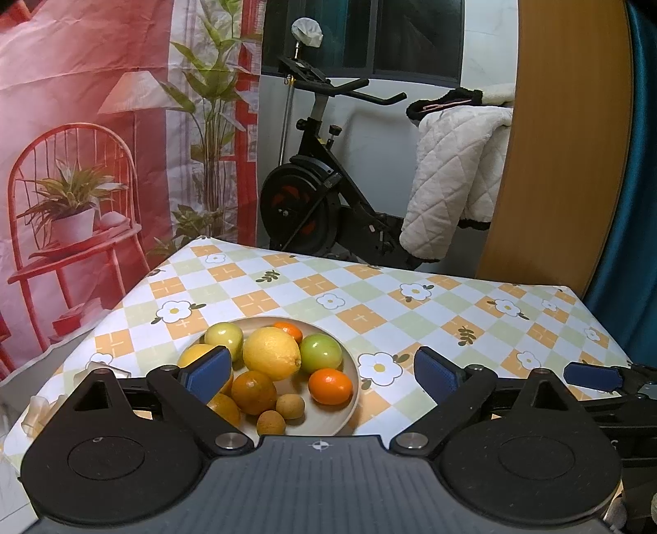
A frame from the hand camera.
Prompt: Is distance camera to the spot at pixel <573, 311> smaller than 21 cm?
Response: No.

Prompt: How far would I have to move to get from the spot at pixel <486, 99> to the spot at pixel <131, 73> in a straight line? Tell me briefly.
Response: 106 cm

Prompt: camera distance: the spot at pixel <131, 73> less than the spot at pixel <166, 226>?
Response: Yes.

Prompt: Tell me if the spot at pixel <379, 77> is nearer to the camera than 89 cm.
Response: No.

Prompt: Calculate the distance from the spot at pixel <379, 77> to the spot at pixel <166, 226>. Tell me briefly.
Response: 118 cm or so.

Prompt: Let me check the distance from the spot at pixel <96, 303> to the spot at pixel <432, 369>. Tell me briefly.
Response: Roughly 99 cm.

